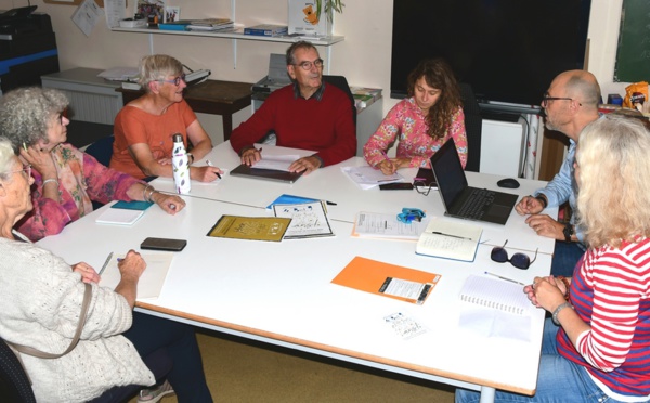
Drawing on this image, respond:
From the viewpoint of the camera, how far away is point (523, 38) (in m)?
3.90

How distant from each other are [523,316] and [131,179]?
1649 millimetres

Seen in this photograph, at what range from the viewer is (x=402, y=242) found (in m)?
2.29

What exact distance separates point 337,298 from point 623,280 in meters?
0.76

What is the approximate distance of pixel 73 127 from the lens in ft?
15.7

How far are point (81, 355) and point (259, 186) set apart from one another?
1.19 m

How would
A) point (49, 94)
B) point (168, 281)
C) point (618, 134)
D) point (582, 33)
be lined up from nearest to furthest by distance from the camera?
point (618, 134), point (168, 281), point (49, 94), point (582, 33)

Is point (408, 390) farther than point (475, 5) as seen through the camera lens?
No

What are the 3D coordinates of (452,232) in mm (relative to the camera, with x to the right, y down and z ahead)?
(449, 109, 2334)

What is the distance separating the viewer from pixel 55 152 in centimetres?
257

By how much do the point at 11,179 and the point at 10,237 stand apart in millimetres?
173

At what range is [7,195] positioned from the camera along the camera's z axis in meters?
1.75

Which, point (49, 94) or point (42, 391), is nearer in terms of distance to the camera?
point (42, 391)

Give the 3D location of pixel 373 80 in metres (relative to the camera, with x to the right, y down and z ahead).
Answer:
(0.33, -0.82, 4.47)

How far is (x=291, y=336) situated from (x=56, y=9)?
428 cm

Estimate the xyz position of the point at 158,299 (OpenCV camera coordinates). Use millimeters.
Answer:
(-486, 286, 1934)

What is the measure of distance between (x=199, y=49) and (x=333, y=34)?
3.37 feet

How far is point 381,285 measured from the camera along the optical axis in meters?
1.99

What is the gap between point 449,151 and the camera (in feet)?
8.59

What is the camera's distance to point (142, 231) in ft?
7.81

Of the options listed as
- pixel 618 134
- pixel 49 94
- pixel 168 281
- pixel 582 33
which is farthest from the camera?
pixel 582 33

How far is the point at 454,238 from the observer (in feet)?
7.46

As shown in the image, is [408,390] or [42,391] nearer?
[42,391]
